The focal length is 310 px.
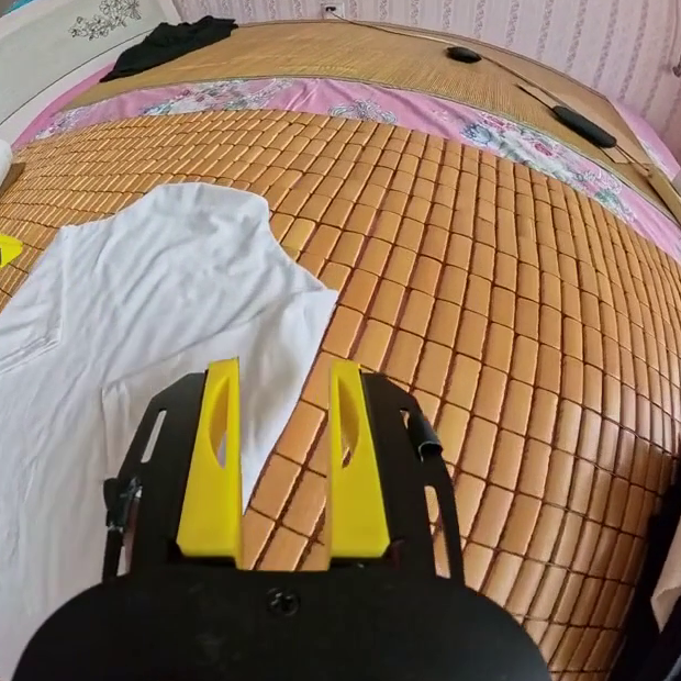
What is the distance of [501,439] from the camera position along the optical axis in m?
0.173

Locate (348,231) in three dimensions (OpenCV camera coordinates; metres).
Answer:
(0.009, -0.088, 0.243)

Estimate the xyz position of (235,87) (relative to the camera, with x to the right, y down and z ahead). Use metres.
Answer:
(-0.162, -0.460, 0.428)

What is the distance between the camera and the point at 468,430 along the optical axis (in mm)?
176

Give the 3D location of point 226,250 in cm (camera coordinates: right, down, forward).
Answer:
(-8.8, -7.2, 22.7)

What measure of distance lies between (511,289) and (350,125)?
271 mm

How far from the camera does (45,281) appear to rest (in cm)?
21.7

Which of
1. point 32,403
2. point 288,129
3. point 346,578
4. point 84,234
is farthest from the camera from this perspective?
point 288,129

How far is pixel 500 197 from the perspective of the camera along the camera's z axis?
0.278 metres

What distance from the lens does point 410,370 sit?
191 mm

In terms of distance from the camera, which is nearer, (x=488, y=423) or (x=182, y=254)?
(x=488, y=423)

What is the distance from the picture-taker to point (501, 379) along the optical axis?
0.626ft

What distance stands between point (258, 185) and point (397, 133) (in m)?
0.183

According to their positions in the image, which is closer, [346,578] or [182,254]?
[346,578]

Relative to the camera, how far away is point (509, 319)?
21.2cm

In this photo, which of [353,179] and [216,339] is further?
[353,179]

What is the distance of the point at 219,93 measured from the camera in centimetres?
41.6

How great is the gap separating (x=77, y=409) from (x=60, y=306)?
0.375 ft

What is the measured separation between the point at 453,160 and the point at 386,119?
0.118 meters

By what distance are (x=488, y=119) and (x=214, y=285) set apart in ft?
1.502

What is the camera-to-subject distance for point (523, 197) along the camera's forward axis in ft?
0.919

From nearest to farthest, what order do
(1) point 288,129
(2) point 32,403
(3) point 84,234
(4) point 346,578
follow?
(4) point 346,578, (2) point 32,403, (3) point 84,234, (1) point 288,129

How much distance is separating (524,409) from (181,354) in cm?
22.9
